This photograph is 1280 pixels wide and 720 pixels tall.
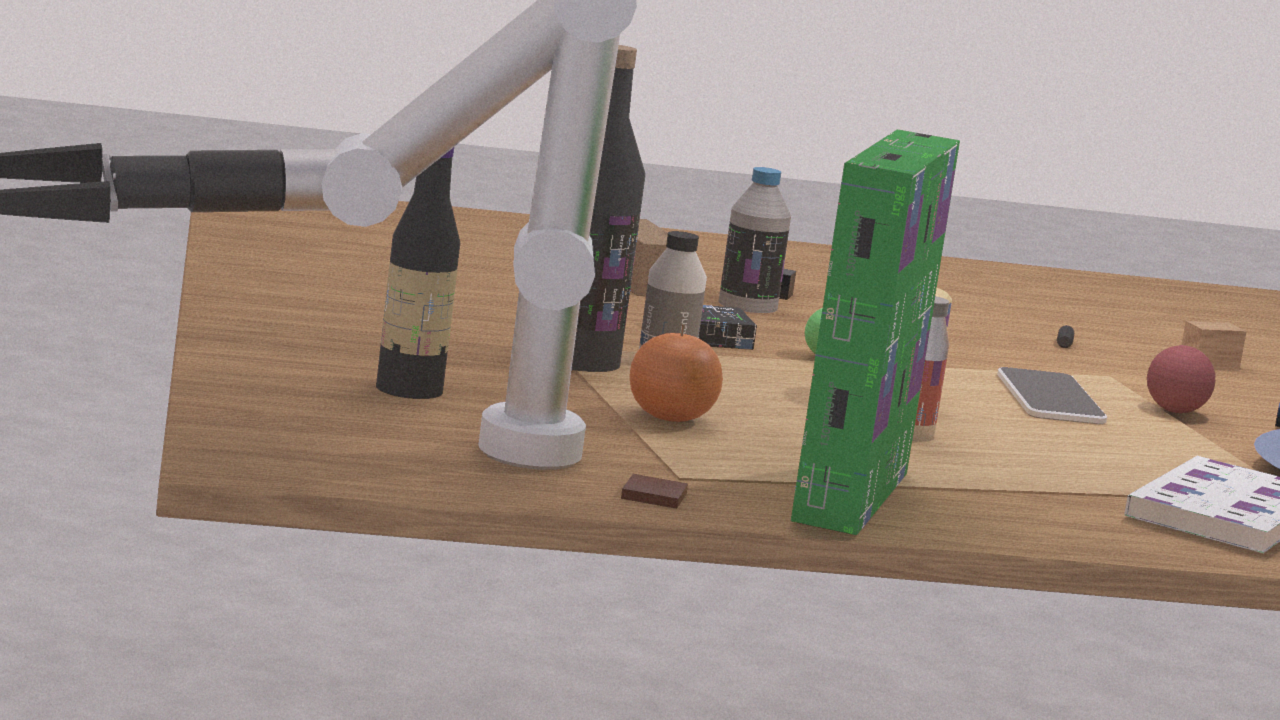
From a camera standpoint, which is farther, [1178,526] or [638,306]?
[638,306]

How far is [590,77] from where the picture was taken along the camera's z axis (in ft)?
7.62

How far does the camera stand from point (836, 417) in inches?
90.69

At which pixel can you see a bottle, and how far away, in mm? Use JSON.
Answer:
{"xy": [420, 290], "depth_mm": 2523}

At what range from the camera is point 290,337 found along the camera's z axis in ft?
8.85

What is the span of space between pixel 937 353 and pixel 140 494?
1863mm

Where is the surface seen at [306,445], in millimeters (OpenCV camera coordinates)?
(-273, 70, 2370)

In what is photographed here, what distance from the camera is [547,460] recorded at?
7.827 feet

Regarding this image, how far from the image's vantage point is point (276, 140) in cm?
689.2

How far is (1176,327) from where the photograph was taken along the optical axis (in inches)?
127.73

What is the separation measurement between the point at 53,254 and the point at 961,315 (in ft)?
9.08

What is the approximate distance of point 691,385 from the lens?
2.54 m

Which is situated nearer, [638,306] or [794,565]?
[794,565]

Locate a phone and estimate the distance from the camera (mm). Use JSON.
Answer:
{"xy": [1051, 395], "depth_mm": 2819}

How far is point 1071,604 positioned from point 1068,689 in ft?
1.22

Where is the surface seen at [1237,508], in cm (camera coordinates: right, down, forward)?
(51.0, 12.7, 247.2)

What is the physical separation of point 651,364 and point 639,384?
0.072 feet

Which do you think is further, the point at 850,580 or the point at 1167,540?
the point at 850,580

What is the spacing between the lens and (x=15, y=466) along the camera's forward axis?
4.22m
